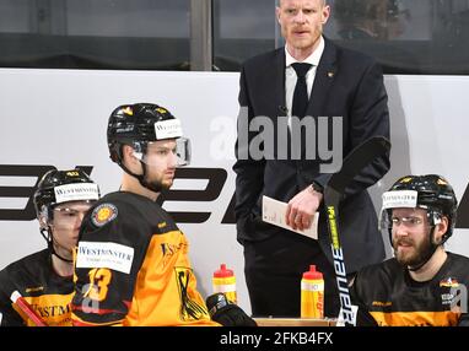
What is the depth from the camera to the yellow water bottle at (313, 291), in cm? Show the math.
Edge pixels: (312, 264), (312, 319)
True size across the view ~ 18.8 cm
Size in pixels = 319 - 264 = 55 px
Focal length ~ 2180 px
Distance = focal length * true size / size in pixels = 2180 * 18.8 / 55 = 745.2 cm
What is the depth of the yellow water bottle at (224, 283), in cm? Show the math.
Edge pixels: (226, 265), (228, 300)
True size across the view ~ 12.3 cm
Size in pixels = sqrt((228 - 226)**2 + (300 - 265)**2) = 35 px
Distance = focal length * true size / size in pixels = 2180 * 12.3 / 35 = 766.1 cm
